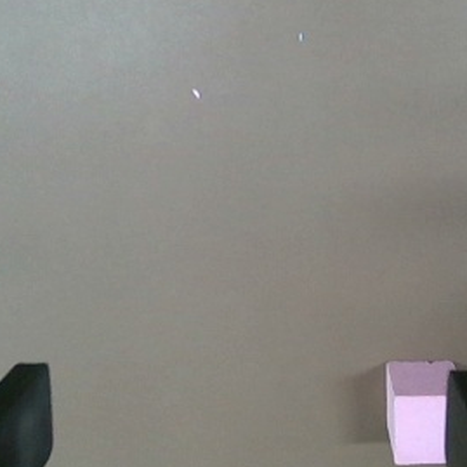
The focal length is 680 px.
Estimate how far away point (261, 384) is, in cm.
61.8
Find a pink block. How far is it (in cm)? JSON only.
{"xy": [415, 386], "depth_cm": 57.4}
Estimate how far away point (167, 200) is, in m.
0.592
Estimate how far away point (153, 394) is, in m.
0.622
